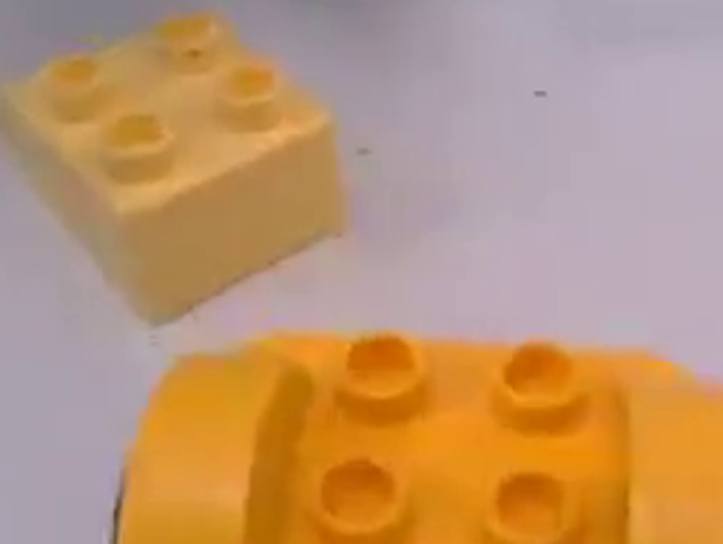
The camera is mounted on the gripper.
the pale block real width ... 3.8 cm
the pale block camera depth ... 14.3 cm
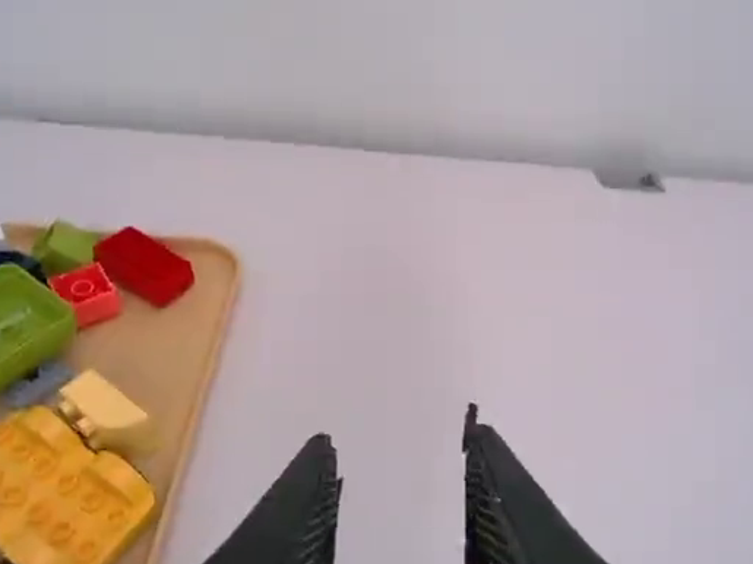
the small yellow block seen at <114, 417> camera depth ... 28.8 cm
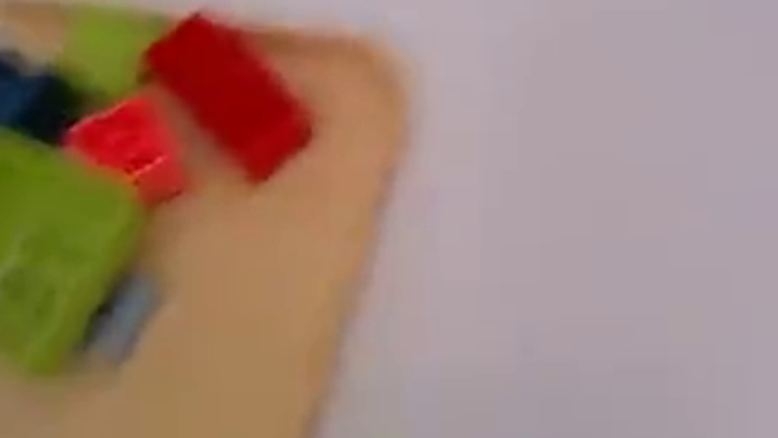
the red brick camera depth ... 32.8 cm
